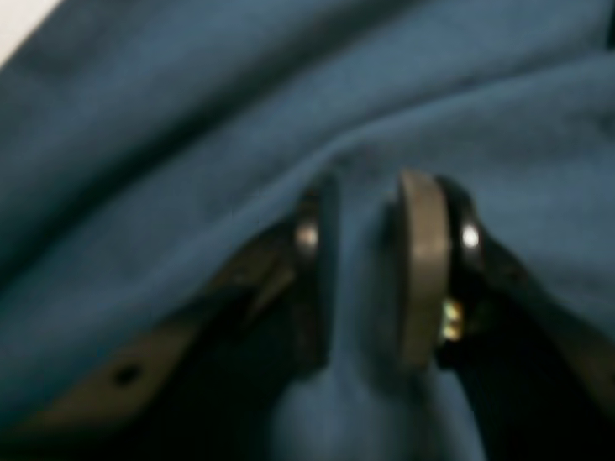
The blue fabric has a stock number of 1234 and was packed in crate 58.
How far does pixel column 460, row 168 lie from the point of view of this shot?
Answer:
12.7 cm or so.
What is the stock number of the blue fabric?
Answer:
1234
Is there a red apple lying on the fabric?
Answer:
No, there is no red apple in the photo.
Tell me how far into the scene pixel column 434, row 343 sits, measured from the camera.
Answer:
That's 9.5 cm.
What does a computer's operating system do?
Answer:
It manages the computer's hardware and lets other programs run on it.
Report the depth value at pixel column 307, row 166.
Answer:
The depth is 12.5 cm.
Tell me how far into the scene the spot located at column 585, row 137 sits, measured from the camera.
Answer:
Close to 13.0 cm.
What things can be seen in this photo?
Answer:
Blue fabric, two dark gripper fingers, a pale corner of background
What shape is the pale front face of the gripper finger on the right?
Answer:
It is a tall, narrow, roughly rectangular strip.
